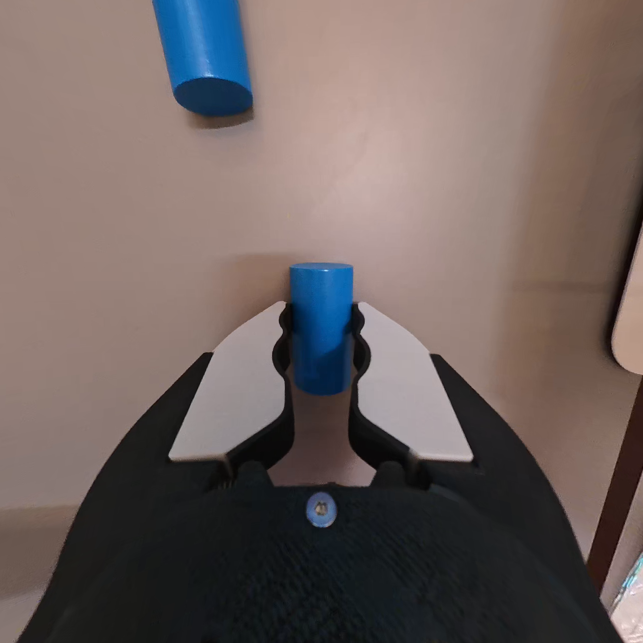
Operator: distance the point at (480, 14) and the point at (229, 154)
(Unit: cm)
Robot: 12.0 centimetres
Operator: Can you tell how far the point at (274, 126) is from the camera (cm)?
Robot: 12.1 centimetres
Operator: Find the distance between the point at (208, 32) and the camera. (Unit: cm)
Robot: 9.1 centimetres
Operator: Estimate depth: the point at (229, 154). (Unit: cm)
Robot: 12.4 centimetres
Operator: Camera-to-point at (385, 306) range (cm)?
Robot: 14.8 centimetres
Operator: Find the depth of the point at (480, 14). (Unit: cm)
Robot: 11.1 centimetres
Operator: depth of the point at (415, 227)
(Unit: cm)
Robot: 13.6 centimetres
